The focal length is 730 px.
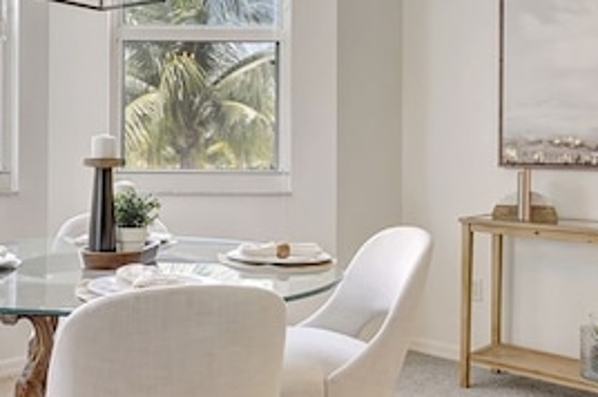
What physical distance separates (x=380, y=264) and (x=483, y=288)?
157 centimetres

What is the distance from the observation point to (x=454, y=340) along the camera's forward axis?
13.1ft

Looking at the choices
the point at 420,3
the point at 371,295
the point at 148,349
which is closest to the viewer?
the point at 148,349

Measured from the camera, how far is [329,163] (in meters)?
3.71

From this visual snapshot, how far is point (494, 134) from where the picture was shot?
380 centimetres

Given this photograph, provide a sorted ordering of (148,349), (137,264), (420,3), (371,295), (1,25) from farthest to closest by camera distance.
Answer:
(420,3) > (1,25) > (371,295) > (137,264) > (148,349)

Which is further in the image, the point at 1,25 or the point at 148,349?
the point at 1,25

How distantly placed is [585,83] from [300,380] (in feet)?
7.15

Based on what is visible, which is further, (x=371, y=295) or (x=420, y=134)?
(x=420, y=134)

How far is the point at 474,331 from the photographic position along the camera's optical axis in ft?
12.9

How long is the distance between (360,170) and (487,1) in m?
1.08

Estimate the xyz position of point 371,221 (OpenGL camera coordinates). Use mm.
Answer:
(376, -120, -3948)

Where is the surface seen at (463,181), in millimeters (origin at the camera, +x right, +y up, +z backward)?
(848, 93, -3923)

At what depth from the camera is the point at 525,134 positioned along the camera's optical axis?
12.0 ft

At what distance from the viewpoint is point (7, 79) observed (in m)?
3.43

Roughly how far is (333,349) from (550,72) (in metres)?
2.02

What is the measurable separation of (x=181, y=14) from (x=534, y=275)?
2.17 metres

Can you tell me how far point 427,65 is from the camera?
4027mm

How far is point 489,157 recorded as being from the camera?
3.82 meters

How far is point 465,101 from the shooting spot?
390 cm

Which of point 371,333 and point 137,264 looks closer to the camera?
point 137,264

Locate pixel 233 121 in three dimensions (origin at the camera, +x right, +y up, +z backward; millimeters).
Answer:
(-342, 396, -3714)

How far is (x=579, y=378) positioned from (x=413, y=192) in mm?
1305
